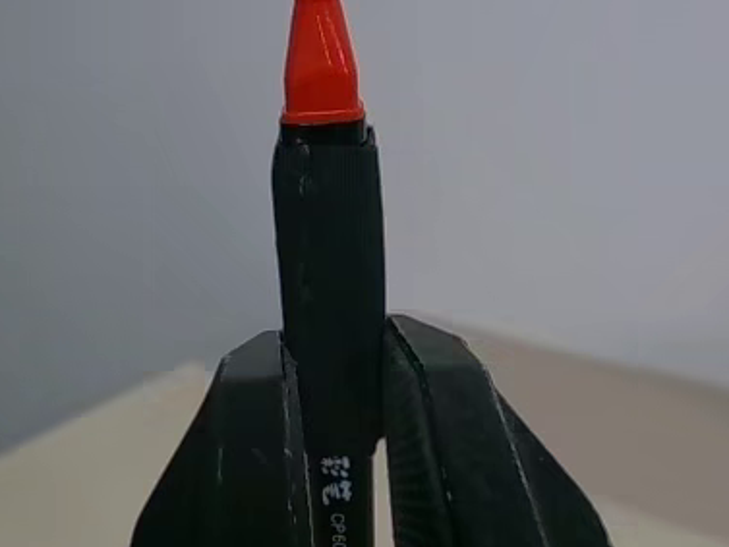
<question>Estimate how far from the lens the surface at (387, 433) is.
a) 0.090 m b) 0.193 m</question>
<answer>a</answer>
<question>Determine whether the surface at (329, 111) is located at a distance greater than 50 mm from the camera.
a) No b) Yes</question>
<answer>b</answer>
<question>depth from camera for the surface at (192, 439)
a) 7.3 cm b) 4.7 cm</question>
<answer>a</answer>
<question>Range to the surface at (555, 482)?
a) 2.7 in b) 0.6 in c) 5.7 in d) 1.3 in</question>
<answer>a</answer>
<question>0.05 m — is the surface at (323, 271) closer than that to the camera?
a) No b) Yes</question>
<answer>a</answer>
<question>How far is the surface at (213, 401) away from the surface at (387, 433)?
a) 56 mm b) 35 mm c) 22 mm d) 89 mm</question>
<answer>c</answer>
